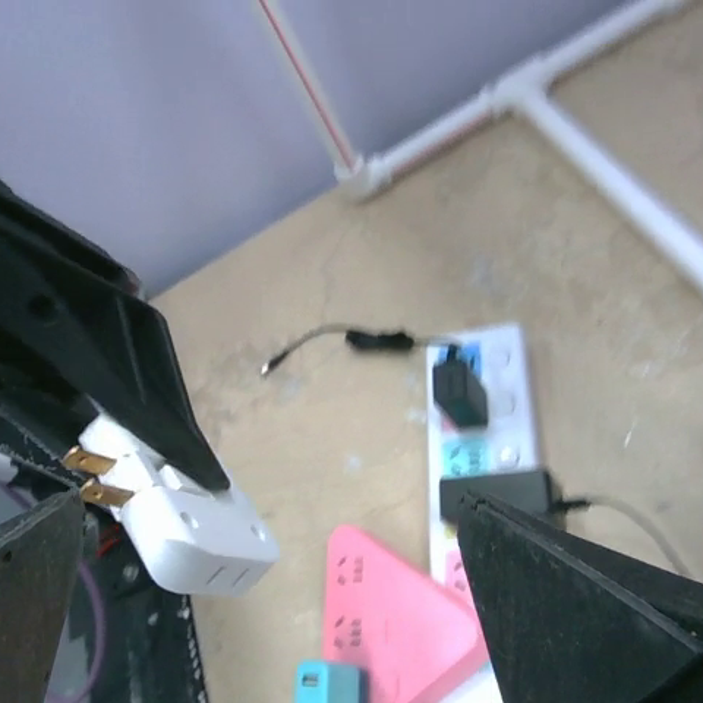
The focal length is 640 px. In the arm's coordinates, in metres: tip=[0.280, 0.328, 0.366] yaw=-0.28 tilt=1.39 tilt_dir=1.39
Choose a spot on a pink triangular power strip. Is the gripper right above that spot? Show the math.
Pink triangular power strip: at (403, 633)
Spot straight below the gripper: (527, 652)
Error right in the picture ≈ -0.066 m
Error up in the picture ≈ 0.009 m
Picture right, in the arm's axes = (cos(yaw), sin(yaw)) = (cos(-0.28), sin(-0.28)) = (0.961, -0.276)
Picture up, in the arm's axes = (-sin(yaw), cos(yaw)) = (0.276, 0.961)
Move = error right × picture right + error up × picture up = -0.066 × (0.961, -0.276) + 0.009 × (0.276, 0.961) = (-0.061, 0.027) m
Target = tip + move = (0.280, 0.328) + (-0.061, 0.027) = (0.219, 0.355) m
Length of the move = √((-0.061)² + 0.027²) = 0.067 m
Lined up (within 0.02 m)? 0.067 ≥ 0.02, so no
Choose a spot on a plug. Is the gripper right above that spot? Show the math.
Plug: at (460, 396)
Spot straight below the gripper: (527, 652)
Error right in the picture ≈ -0.003 m
Error up in the picture ≈ 0.159 m
Picture right, in the arm's axes = (cos(yaw), sin(yaw)) = (cos(-0.28), sin(-0.28)) = (0.961, -0.276)
Picture up, in the arm's axes = (-sin(yaw), cos(yaw)) = (0.276, 0.961)
Move = error right × picture right + error up × picture up = -0.003 × (0.961, -0.276) + 0.159 × (0.276, 0.961) = (0.041, 0.154) m
Target = tip + move = (0.280, 0.328) + (0.041, 0.154) = (0.321, 0.482) m
Length of the move = √(0.041² + 0.154²) = 0.159 m
Lined up (within 0.02 m)? 0.159 ≥ 0.02, so no
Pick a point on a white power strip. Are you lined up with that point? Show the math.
White power strip: at (472, 453)
Spot straight below the gripper: (527, 652)
Error right in the picture ≈ -0.010 m
Error up in the picture ≈ 0.137 m
Picture right, in the arm's axes = (cos(yaw), sin(yaw)) = (cos(-0.28), sin(-0.28)) = (0.961, -0.276)
Picture up, in the arm's axes = (-sin(yaw), cos(yaw)) = (0.276, 0.961)
Move = error right × picture right + error up × picture up = -0.010 × (0.961, -0.276) + 0.137 × (0.276, 0.961) = (0.028, 0.134) m
Target = tip + move = (0.280, 0.328) + (0.028, 0.134) = (0.308, 0.462) m
Length of the move = √(0.028² + 0.134²) = 0.137 m
Lined up (within 0.02 m)? 0.137 ≥ 0.02, so no
